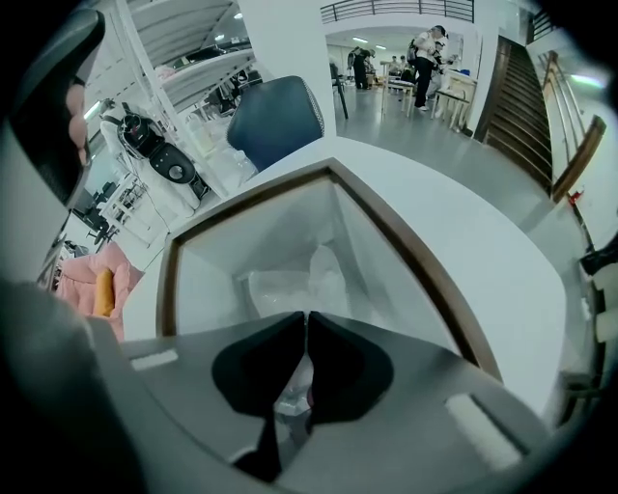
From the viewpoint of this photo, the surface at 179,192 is 126 cm away.
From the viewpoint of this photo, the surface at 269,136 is 50 cm away.
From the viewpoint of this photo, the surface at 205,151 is 57 cm away.
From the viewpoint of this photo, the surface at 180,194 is 127 cm away.
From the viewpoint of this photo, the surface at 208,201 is 144 cm away.
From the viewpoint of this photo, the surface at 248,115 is 45 cm away.
